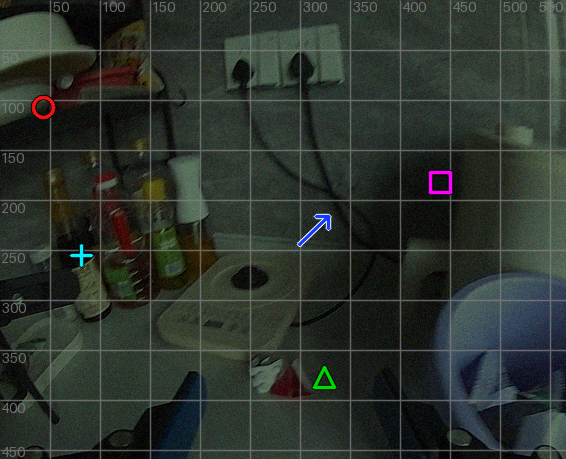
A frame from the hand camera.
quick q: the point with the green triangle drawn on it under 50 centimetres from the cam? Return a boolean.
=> true
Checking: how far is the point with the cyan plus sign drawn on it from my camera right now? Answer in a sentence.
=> The depth of the point with the cyan plus sign drawn on it is 42.5 centimetres.
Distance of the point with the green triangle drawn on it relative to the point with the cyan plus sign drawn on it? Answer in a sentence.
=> Between the point with the cyan plus sign drawn on it and the point with the green triangle drawn on it, the distance is 38.3 centimetres.
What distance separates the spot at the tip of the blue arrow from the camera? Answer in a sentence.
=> The camera is separated from the spot at the tip of the blue arrow by 50.8 centimetres.
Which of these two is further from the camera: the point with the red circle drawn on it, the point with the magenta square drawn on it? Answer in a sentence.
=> Of the point with the red circle drawn on it and the point with the magenta square drawn on it, the one with the larger depth is the point with the magenta square drawn on it.
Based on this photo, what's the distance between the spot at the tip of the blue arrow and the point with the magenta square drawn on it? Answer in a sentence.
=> As the crow flies, the spot at the tip of the blue arrow to the point with the magenta square drawn on it is 18.0 centimetres.
